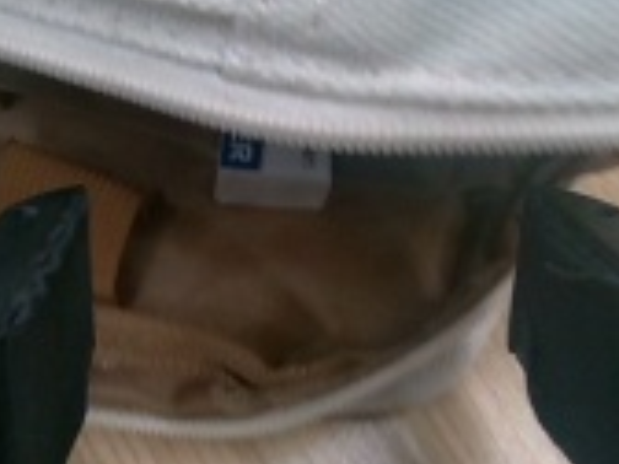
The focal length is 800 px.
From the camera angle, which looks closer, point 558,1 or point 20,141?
point 558,1

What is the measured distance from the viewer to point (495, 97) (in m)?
0.07

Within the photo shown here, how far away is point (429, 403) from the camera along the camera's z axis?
13.2cm

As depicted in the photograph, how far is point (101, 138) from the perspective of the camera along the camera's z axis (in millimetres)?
128

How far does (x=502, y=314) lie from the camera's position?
5.14 inches

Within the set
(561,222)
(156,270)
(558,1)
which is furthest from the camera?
(156,270)

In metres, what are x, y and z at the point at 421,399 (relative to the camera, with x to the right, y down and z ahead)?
(0.018, 0.027, 0.132)

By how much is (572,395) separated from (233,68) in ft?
0.17

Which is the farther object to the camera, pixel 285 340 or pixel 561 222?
pixel 285 340

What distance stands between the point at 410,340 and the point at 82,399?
60 millimetres

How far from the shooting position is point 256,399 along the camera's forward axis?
0.423 feet

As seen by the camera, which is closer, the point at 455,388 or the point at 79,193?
the point at 79,193

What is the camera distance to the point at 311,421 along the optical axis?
13.0 cm

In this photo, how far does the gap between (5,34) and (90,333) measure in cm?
3.6

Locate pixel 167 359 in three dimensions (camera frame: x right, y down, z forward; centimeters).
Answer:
(-2.3, 2.0, 12.9)

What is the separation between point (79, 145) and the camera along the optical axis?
0.419 ft

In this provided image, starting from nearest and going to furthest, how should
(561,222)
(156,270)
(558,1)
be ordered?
(558,1) → (561,222) → (156,270)

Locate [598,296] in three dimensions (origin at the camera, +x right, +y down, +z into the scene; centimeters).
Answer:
(2.8, 0.6, 8.3)

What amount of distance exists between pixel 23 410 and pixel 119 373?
2.38 inches

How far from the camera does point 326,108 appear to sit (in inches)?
2.68

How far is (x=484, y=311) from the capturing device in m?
0.13

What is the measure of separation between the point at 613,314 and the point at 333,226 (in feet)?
0.21
